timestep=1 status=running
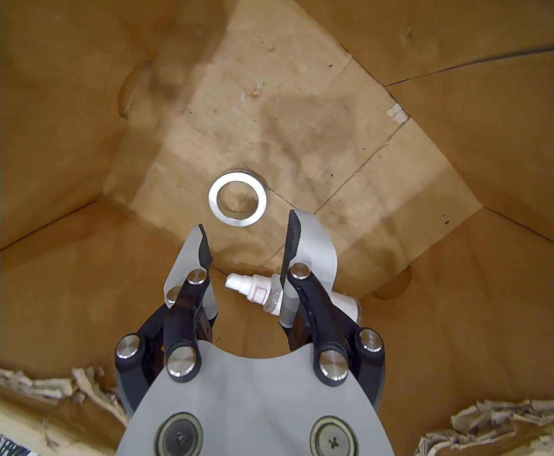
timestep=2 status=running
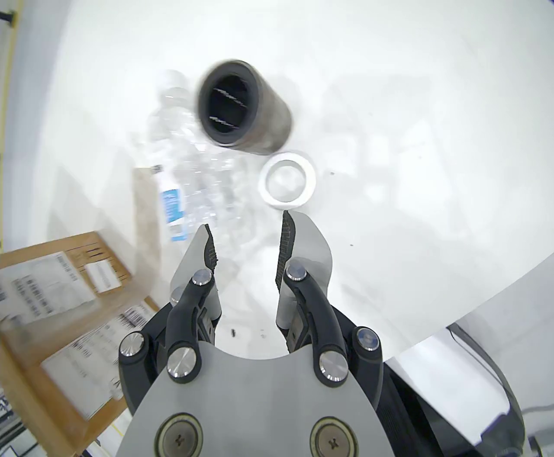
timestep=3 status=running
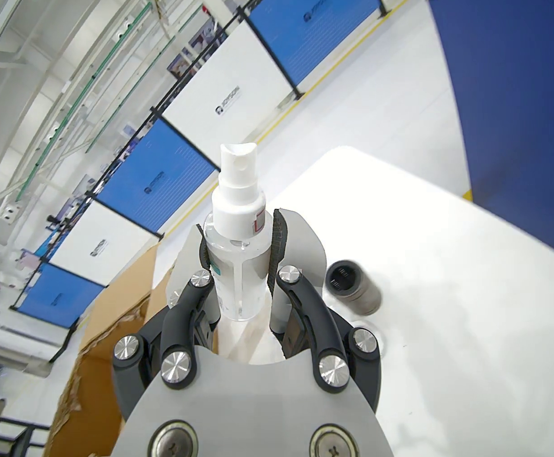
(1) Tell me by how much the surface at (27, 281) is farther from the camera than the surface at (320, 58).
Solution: It's 39.7 cm farther away.
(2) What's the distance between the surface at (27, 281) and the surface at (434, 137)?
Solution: approx 545.1 cm
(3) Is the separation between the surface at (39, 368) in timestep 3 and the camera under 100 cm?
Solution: No
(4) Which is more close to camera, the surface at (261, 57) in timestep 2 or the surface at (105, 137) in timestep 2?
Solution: The surface at (261, 57) in timestep 2 is nearer the lens.
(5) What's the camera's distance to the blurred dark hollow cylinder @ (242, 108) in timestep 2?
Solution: The camera is 15.0 cm from the blurred dark hollow cylinder @ (242, 108) in timestep 2.
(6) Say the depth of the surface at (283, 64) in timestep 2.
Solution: The camera is 17.7 cm from the surface at (283, 64) in timestep 2.
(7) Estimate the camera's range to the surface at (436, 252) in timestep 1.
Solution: Its depth is about 19.5 cm.
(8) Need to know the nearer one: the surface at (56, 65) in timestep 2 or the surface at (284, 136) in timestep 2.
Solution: The closer one is the surface at (284, 136) in timestep 2.
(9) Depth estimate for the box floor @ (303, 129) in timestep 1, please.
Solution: 16.4 cm or so.
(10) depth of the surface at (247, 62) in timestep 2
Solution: It's roughly 18.6 cm from the lens.
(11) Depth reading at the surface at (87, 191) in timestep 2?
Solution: It's about 31.5 cm away.
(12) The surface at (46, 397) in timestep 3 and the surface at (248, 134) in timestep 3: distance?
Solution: It's about 499.1 cm.
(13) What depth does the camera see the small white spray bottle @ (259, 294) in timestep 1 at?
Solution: That's 20.1 cm.
